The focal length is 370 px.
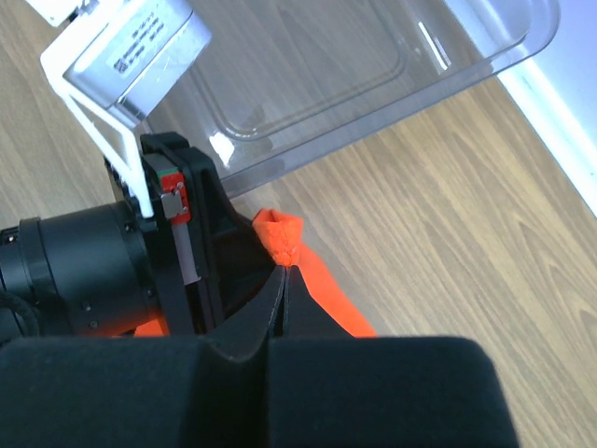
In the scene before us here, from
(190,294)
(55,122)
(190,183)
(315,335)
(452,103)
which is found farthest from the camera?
(452,103)

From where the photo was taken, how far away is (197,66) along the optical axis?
0.321 m

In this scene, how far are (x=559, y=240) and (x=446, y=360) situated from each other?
1.206 ft

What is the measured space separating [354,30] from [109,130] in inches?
11.25

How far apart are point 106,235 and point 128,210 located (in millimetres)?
14

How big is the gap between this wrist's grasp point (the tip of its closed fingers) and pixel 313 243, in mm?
157

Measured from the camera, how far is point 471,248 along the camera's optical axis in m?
0.318

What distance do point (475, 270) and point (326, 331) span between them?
0.273 metres

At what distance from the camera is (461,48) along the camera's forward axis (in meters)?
0.350

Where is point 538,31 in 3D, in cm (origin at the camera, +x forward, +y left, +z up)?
(27.8, -18.1, 14.9)

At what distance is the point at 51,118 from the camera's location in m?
0.302

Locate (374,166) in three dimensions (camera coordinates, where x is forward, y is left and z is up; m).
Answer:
(0.322, -0.064, 0.053)

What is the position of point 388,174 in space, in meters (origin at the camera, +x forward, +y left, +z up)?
(0.322, -0.077, 0.046)

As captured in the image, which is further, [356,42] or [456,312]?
[356,42]

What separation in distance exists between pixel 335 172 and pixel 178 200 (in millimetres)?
201

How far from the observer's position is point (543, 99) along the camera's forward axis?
0.351 m

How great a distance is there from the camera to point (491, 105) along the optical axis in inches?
13.49

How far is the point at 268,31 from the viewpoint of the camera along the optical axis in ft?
1.092

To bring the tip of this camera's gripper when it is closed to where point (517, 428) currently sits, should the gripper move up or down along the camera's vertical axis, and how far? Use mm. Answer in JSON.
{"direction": "down", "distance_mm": 145}

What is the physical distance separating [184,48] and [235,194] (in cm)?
10.2

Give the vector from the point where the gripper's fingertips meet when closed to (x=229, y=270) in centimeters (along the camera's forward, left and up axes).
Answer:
(2.4, 2.8, -0.1)

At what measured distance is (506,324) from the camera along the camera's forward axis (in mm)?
310

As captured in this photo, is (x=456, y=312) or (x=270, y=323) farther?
(x=456, y=312)

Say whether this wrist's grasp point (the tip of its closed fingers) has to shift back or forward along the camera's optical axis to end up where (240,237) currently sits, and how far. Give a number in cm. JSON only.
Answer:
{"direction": "forward", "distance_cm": 2.0}

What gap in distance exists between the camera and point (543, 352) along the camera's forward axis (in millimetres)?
309

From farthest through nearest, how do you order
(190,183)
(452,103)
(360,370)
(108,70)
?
(452,103), (190,183), (108,70), (360,370)
